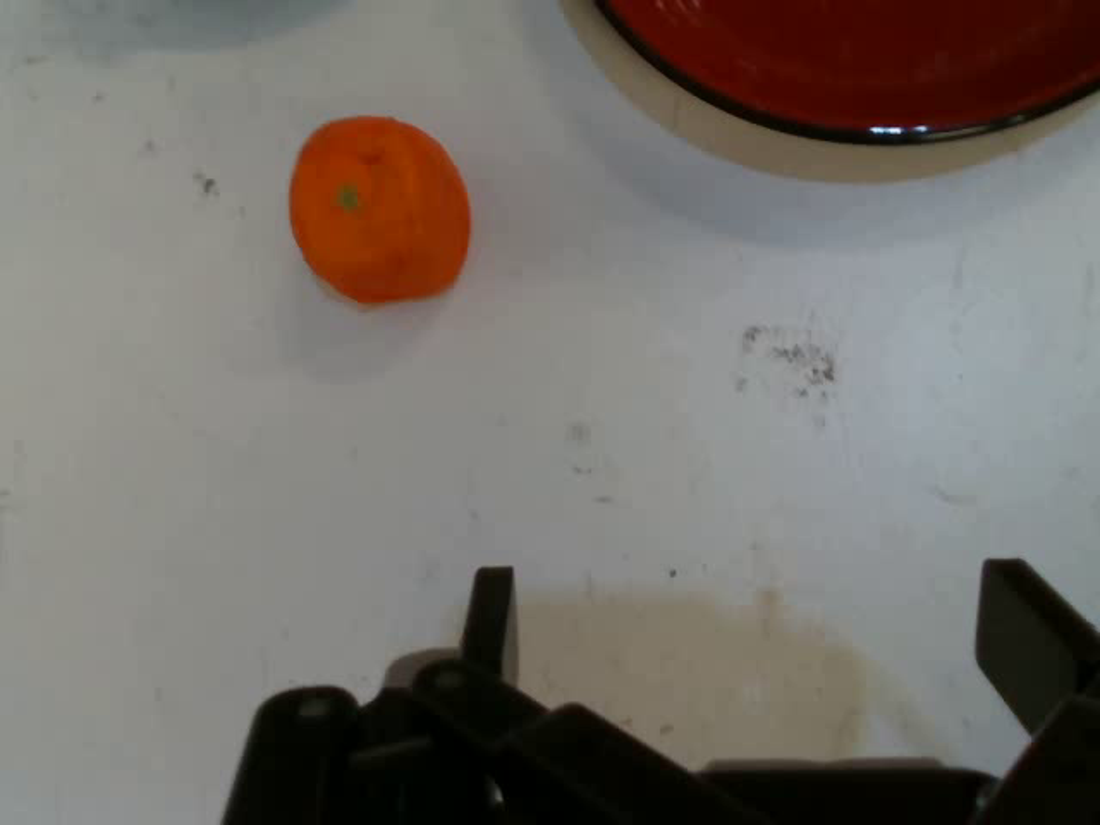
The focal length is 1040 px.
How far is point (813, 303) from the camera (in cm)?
37.2
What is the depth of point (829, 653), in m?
0.36
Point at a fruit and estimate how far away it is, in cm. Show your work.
Position in the image: (380, 208)
Edge pixels: (379, 117), (379, 303)
Apparent size = 303 - 117 = 186 px
Physical size ≈ 6.4 cm
Distance = focal length · physical size / apparent size = 1040 · 6.4 / 186 = 35.8 cm
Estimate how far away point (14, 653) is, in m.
0.42
